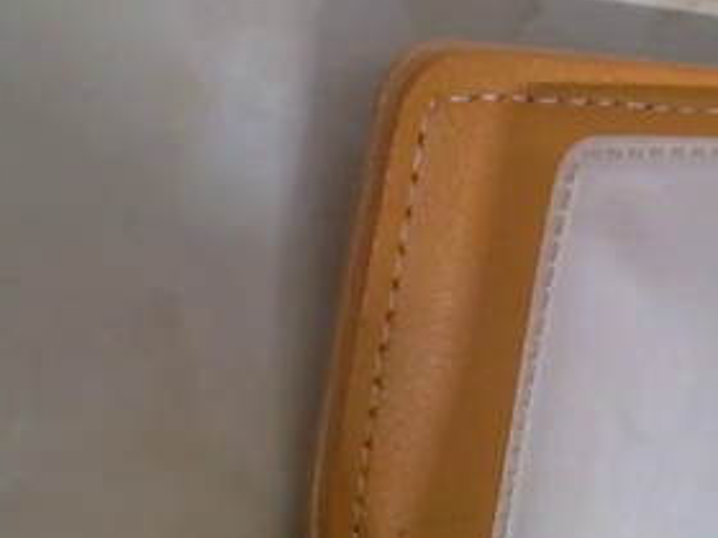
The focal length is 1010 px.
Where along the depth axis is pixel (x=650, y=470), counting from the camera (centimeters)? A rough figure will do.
Roughly 10 cm.
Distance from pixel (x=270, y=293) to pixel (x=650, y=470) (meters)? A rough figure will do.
Around 0.04 m.
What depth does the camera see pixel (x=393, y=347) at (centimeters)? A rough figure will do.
Pixel (x=393, y=347) sits about 8 cm away.
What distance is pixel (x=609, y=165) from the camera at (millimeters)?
It's roughly 85 mm from the lens.
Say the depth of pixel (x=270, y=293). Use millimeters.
Looks like 84 mm.
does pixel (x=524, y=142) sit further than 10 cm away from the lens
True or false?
false
